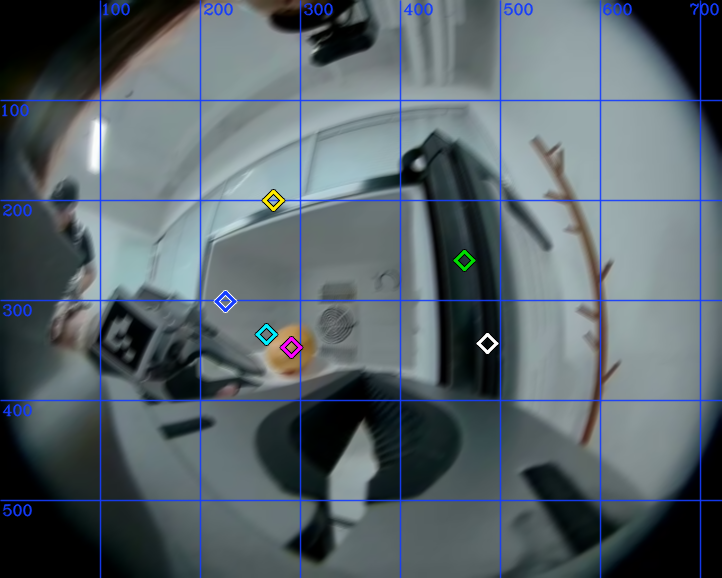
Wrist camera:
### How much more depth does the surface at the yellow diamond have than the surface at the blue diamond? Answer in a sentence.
The surface at the yellow diamond is more remote from the camera than the surface at the blue diamond by 27.1in.

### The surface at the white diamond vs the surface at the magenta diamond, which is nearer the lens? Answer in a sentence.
For the surface at the white diamond versus the surface at the magenta diamond, closer to the camera is the surface at the white diamond.

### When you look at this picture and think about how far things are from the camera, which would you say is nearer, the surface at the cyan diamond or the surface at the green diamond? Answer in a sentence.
Of the surface at the cyan diamond and the surface at the green diamond, the one in front from the camera's view is the surface at the green diamond.

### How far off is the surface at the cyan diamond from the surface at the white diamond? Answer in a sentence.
The vector from the surface at the white diamond to the surface at the cyan diamond has a length of 17.0in.

